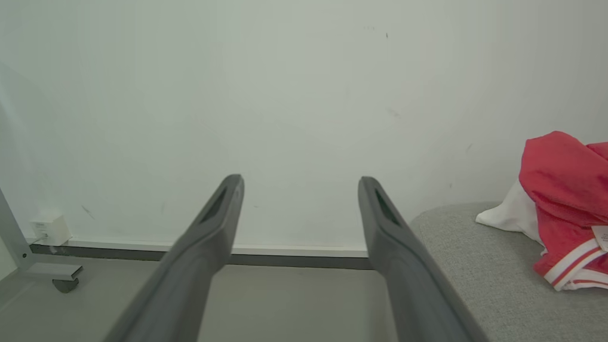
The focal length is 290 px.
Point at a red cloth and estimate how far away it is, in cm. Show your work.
Pixel: (593, 185)
Edges: (603, 142), (603, 286)
Apparent size = 286 − 142 = 144 px
Actual size ≈ 13.5 cm
Distance = focal length × actual size ÷ apparent size = 290 × 13.5 ÷ 144 = 27.2 cm
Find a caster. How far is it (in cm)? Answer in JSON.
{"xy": [64, 285], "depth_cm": 81.2}
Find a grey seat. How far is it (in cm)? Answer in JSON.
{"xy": [540, 322], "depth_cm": 25.0}
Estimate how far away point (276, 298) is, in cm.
75.9
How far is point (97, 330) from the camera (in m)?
0.687
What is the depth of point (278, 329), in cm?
67.5
